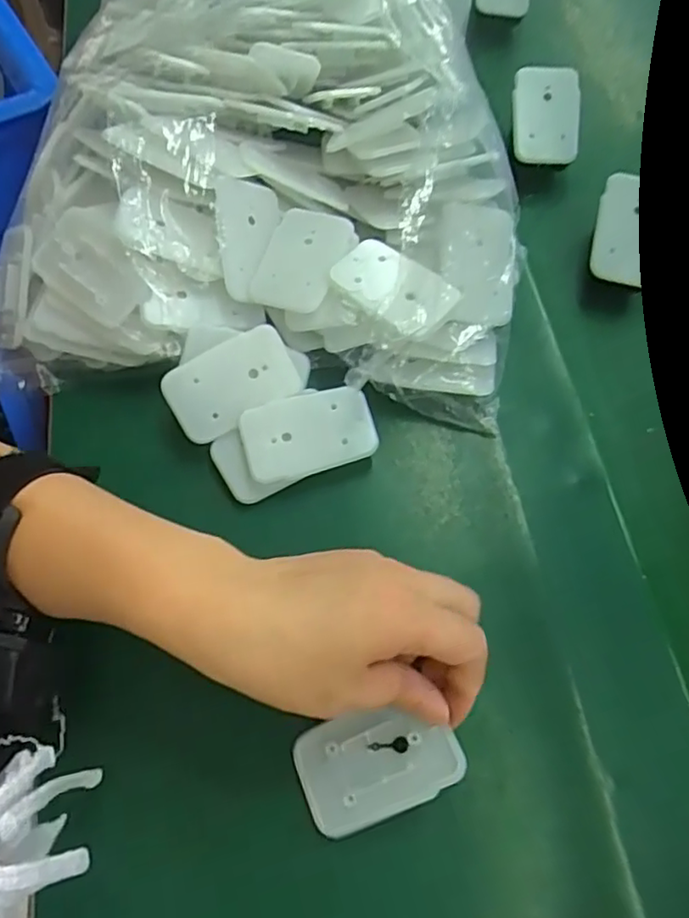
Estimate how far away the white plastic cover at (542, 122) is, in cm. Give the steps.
Edge pixels: (546, 66), (546, 165)
Real size: about 6.5 cm
Size in pixels = 165 - 66 = 99 px
Focal length: about 610 px
Distance from the camera = focal length * real size / size in pixels = 610 * 6.5 / 99 = 40.1 cm
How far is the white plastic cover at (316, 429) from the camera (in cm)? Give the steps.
Edge pixels: (245, 453), (371, 414)
Real size: about 6.9 cm
Size in pixels = sqrt((371 - 245)^2 + (453 - 414)^2) = 132 px
Distance from the camera = focal length * real size / size in pixels = 610 * 6.9 / 132 = 31.9 cm
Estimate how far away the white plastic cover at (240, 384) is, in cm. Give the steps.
Edge pixels: (173, 414), (287, 350)
Real size: about 7.0 cm
Size in pixels = sqrt((287 - 173)^2 + (414 - 350)^2) = 131 px
Distance from the camera = focal length * real size / size in pixels = 610 * 7.0 / 131 = 32.6 cm
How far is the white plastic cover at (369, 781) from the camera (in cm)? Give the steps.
Edge pixels: (304, 796), (454, 732)
Real size: about 7.0 cm
Size in pixels = sqrt((454 - 304)^2 + (796 - 732)^2) = 163 px
Distance from the camera = focal length * real size / size in pixels = 610 * 7.0 / 163 = 26.2 cm
